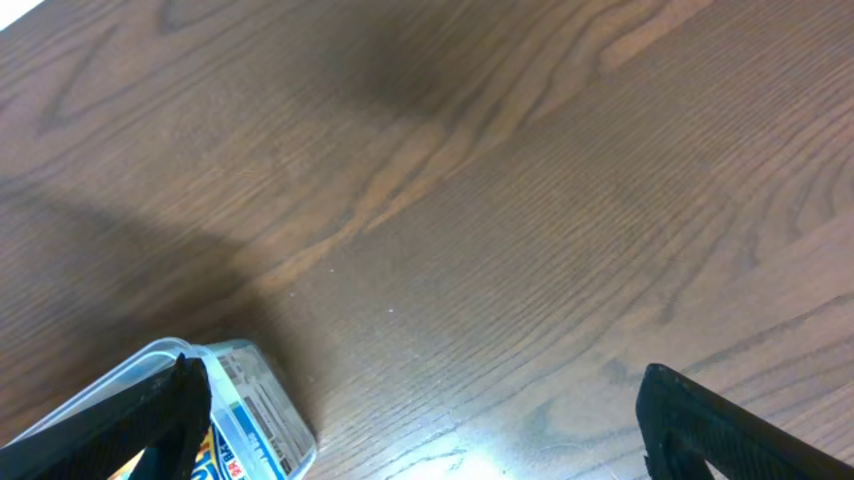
side-to-side offset of the container located at (259, 442) from fingertips
(Unit: meters) Just the number. Positive means right.
=> -0.10
Tool frame: the container located at (259, 442)'s up/down offset from the tool axis in meters? Just the number. Count up as positive.
=> -0.16
How far to go forward till I'm level with the container located at (259, 442) in meters? Just the number.
=> 0.12
